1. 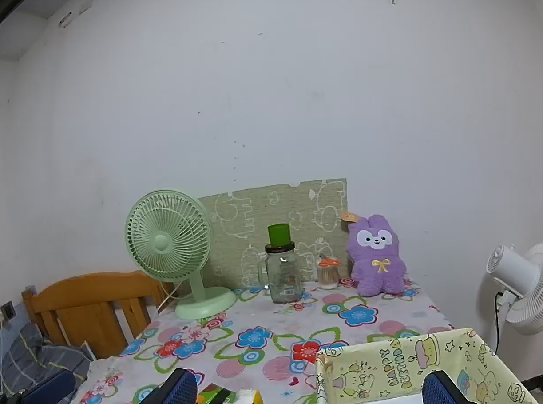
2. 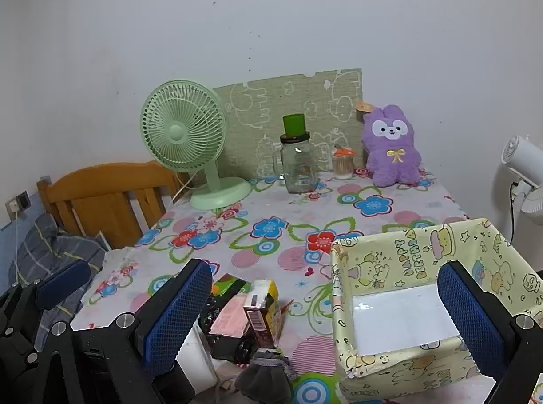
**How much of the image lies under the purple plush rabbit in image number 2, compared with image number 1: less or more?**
more

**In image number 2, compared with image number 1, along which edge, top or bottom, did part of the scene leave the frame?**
top

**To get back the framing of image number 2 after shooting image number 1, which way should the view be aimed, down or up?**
down

